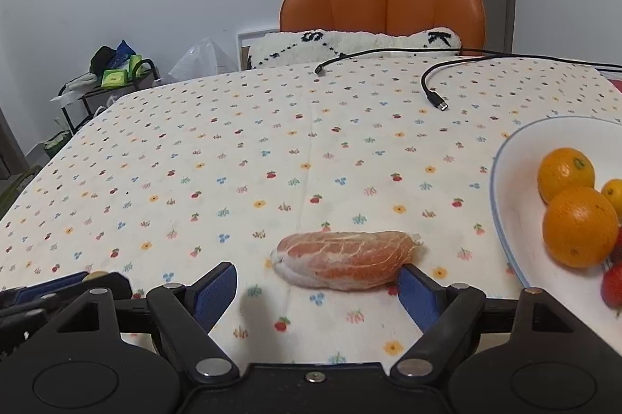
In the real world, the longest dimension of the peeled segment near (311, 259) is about 69 millimetres.
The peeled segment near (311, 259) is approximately 28 millimetres in width.
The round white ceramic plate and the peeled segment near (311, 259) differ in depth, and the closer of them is the peeled segment.
